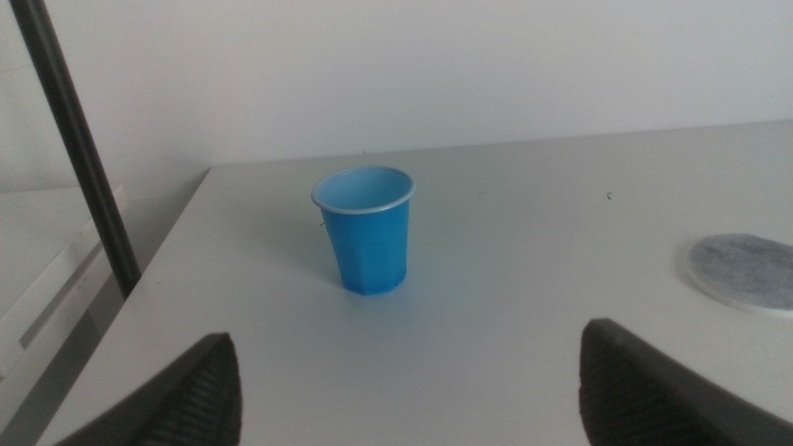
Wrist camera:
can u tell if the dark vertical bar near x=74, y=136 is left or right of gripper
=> My answer: left.
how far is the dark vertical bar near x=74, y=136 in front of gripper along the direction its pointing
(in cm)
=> 30.7 centimeters.
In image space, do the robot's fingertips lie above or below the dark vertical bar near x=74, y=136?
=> In the picture, the robot's fingertips are below the dark vertical bar near x=74, y=136.
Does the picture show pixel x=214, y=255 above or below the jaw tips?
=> Pixel x=214, y=255 appears above the jaw tips in the picture.
